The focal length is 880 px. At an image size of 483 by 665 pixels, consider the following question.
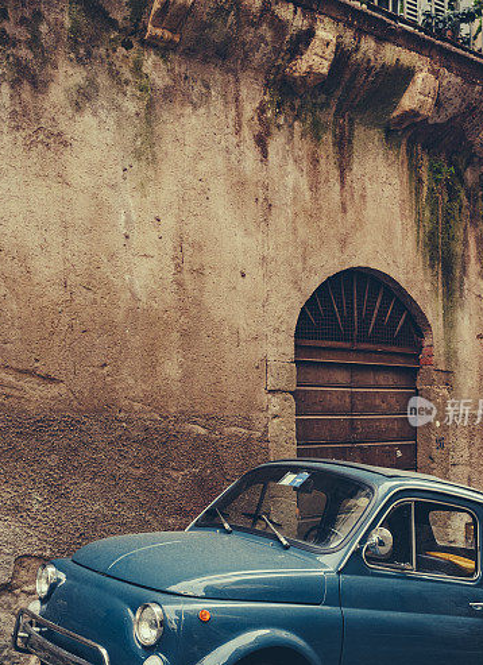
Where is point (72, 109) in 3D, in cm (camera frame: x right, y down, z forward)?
(-119, -155, 636)

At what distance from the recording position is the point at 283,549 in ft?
15.1

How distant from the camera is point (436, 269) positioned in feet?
29.8

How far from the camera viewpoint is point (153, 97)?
6.82m

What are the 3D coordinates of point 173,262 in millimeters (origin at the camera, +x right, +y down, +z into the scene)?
(-520, -530, 6803)

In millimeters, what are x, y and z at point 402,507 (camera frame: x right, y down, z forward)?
(910, 989, 4901)

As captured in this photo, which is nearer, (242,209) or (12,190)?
(12,190)

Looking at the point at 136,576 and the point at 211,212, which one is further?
the point at 211,212

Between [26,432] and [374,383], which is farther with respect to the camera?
[374,383]

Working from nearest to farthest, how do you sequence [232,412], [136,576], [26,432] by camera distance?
[136,576]
[26,432]
[232,412]

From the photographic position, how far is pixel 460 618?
16.3 ft

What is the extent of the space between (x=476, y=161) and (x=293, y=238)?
3040 mm

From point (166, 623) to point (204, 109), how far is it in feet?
14.8

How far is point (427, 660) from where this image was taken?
473cm

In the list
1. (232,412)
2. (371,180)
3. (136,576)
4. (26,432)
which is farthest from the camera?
(371,180)

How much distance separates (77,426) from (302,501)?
1946 millimetres

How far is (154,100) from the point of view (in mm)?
6822

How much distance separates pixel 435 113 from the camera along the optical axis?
29.0 feet

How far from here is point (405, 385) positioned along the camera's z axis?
29.6 ft

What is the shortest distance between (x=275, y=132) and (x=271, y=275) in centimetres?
122

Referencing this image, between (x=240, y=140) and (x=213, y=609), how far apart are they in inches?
175

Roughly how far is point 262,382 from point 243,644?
3572 mm

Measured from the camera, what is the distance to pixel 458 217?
30.7ft
